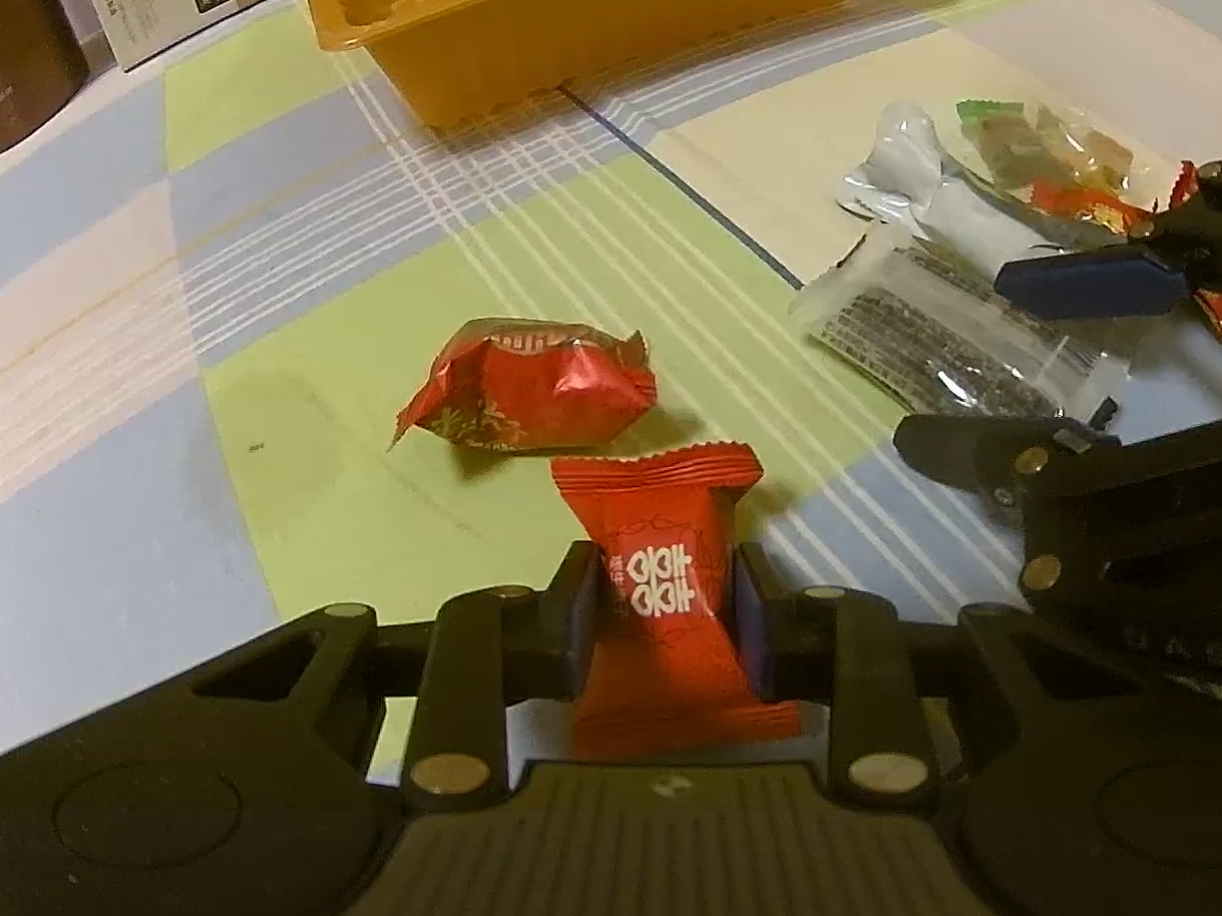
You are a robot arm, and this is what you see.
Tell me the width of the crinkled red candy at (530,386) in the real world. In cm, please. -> 3.5 centimetres
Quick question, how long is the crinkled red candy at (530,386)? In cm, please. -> 5.5 centimetres
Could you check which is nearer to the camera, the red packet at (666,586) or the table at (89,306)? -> The red packet
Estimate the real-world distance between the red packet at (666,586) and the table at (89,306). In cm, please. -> 27.5 centimetres
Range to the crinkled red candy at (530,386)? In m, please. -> 0.178 metres
